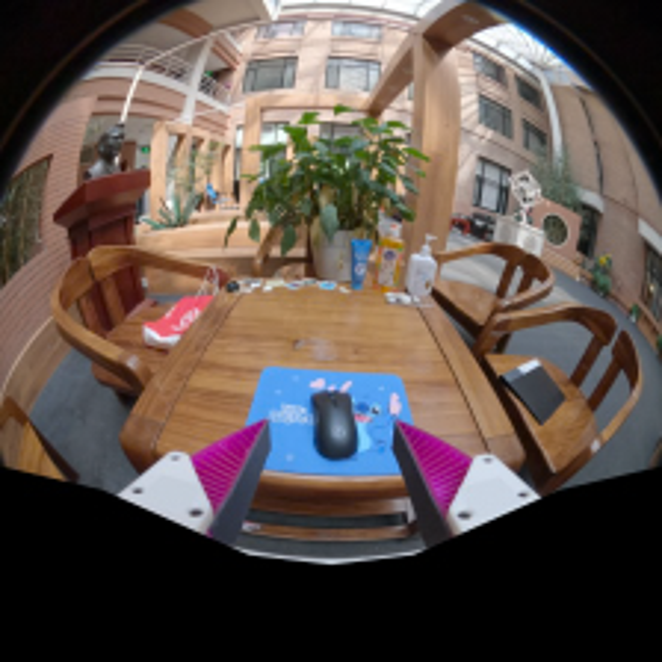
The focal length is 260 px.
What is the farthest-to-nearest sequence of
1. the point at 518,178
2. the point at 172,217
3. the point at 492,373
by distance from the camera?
the point at 518,178 > the point at 172,217 > the point at 492,373

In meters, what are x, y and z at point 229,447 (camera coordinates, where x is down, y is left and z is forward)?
(0.060, 0.052, 0.115)

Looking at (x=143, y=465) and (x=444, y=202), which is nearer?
(x=143, y=465)

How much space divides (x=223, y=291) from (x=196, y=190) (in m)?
6.29

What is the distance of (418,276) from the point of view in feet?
2.57

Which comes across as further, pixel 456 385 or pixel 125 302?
pixel 125 302

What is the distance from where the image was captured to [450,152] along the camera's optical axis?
137.8 cm

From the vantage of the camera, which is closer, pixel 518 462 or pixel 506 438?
pixel 518 462

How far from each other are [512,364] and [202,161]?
7190 millimetres

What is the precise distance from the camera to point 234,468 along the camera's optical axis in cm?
9.9

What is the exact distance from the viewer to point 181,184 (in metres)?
4.66

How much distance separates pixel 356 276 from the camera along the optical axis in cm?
80.4

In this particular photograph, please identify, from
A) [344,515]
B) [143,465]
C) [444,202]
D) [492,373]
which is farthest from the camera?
[444,202]

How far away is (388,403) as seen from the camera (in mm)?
419

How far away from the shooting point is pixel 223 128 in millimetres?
5106

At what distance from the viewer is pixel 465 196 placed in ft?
19.24

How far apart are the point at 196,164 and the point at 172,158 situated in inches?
28.19

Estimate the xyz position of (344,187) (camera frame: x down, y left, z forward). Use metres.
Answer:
(-0.679, -0.061, 1.100)

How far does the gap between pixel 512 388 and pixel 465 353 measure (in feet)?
1.04

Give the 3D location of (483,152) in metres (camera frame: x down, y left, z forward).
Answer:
(-5.139, -4.384, 5.054)

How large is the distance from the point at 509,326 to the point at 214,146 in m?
7.52

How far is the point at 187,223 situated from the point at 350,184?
267.2 cm

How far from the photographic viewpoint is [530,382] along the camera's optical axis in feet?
2.27
